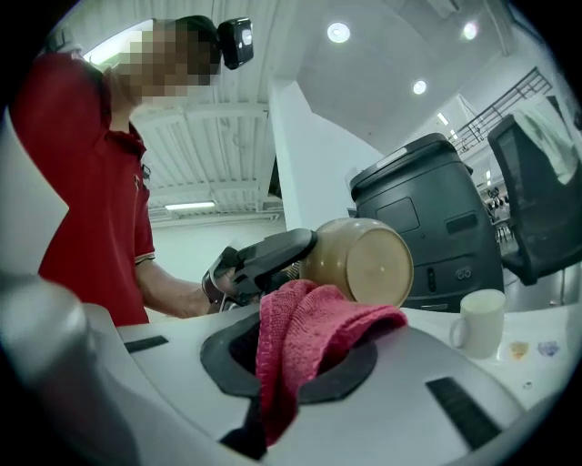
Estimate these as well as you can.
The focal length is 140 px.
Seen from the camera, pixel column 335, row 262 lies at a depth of 3.8 in.
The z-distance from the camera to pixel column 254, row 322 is 2.7 in.
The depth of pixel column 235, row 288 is 5.8 in.
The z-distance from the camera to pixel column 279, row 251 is 4.9 in.
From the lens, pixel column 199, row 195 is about 109.1 in away.
